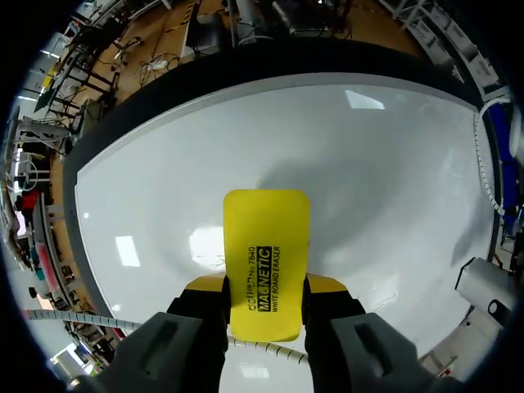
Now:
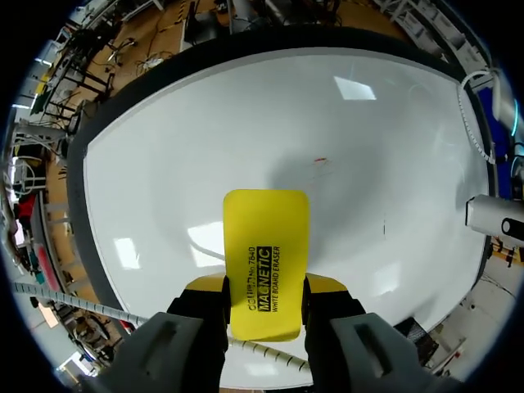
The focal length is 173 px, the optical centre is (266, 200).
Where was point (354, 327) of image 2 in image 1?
on the gripper
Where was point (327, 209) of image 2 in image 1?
hidden
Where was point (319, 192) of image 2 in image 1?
hidden
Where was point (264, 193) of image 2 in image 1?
moved
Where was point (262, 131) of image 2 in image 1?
hidden
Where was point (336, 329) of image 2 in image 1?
on the gripper
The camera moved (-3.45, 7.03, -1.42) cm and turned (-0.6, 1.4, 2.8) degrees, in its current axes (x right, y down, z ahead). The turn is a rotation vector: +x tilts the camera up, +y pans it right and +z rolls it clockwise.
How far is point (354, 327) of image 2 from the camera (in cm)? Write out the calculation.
Match in image 1: it moves with the camera, so can't triangulate
Estimated depth: about 4.5 cm
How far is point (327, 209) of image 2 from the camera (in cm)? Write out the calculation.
Match in image 1: hidden, so can't triangulate
Estimated depth: about 16.7 cm
